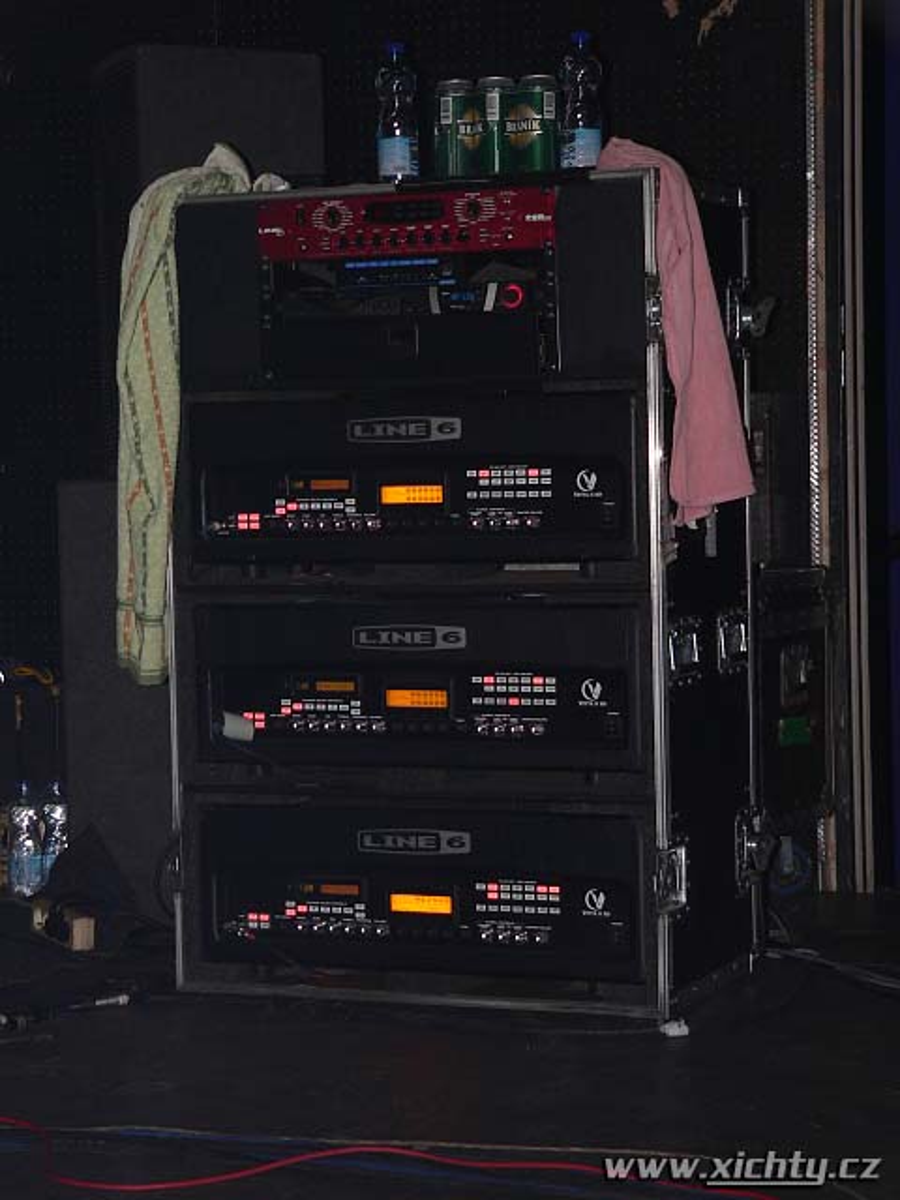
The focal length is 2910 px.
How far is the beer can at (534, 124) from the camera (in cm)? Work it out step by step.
Endpoints: (531, 75), (531, 174)
True size ≈ 15.0 cm
Size in pixels = 174 - 75 = 99 px
Depth = focal length * true size / size in pixels = 2910 * 15.0 / 99 = 440.9 cm
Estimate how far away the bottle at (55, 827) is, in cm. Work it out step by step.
Endpoints: (57, 782), (44, 885)
True size ≈ 19.8 cm
Size in pixels = sqrt((57 - 44)^2 + (885 - 782)^2) = 104 px
Depth = focal length * true size / size in pixels = 2910 * 19.8 / 104 = 554.0 cm
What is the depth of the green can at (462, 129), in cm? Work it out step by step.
Endpoints: (459, 79), (459, 179)
True size ≈ 15.1 cm
Size in pixels = 179 - 79 = 100 px
Depth = focal length * true size / size in pixels = 2910 * 15.1 / 100 = 439.4 cm
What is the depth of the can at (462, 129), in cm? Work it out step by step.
Endpoints: (459, 79), (459, 179)
True size ≈ 15.1 cm
Size in pixels = 179 - 79 = 100 px
Depth = focal length * true size / size in pixels = 2910 * 15.1 / 100 = 439.4 cm
